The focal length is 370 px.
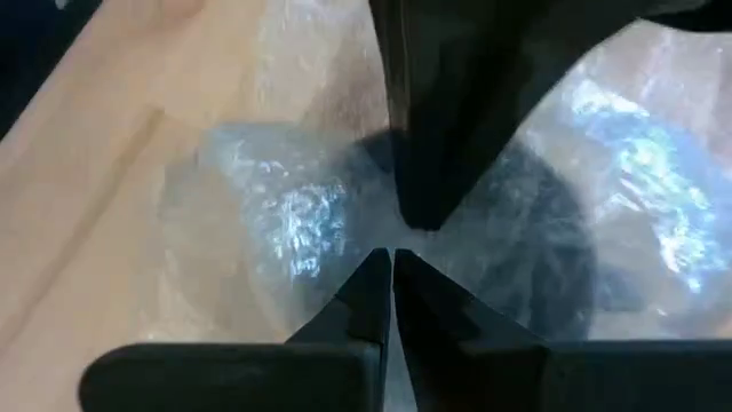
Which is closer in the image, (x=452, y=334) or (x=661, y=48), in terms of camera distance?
(x=452, y=334)

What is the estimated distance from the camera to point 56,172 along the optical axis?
0.17 m

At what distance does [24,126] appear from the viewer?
0.17 meters

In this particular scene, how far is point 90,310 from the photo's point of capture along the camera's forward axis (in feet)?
0.52

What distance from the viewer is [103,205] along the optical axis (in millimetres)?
164

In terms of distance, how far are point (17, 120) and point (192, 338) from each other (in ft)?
0.43

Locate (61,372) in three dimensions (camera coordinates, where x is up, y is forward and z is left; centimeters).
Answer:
(-6.9, 15.3, 12.8)

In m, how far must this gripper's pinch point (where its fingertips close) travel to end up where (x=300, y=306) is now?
0.06

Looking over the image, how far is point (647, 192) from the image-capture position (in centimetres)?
16.8

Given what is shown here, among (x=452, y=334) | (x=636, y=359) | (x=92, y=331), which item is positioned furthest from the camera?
(x=92, y=331)

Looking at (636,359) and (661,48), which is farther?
(661,48)

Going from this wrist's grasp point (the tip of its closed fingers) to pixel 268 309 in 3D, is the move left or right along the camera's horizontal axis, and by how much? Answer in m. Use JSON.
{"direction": "left", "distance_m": 0.052}

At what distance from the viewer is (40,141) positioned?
169 millimetres

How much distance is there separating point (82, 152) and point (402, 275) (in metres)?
0.16

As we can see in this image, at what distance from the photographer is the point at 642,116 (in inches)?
6.84

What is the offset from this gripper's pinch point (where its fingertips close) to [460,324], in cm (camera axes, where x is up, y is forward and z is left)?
(-0.2, -4.6, -0.6)

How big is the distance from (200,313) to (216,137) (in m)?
0.08

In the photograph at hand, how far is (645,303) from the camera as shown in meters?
0.16

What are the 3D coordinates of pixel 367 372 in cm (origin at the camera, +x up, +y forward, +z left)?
(-1.6, 3.5, 0.0)

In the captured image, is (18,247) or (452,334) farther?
(18,247)

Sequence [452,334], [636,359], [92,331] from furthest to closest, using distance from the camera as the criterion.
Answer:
1. [92,331]
2. [452,334]
3. [636,359]

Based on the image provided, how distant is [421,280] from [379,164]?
9.2 centimetres

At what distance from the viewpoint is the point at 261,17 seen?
0.18 metres

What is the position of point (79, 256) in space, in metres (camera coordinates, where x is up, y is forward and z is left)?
(-0.022, 0.161, 0.126)

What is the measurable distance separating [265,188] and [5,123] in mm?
126

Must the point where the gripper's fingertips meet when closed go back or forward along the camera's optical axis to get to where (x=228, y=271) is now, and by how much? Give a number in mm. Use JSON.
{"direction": "forward", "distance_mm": 49}

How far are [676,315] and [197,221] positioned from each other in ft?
0.70
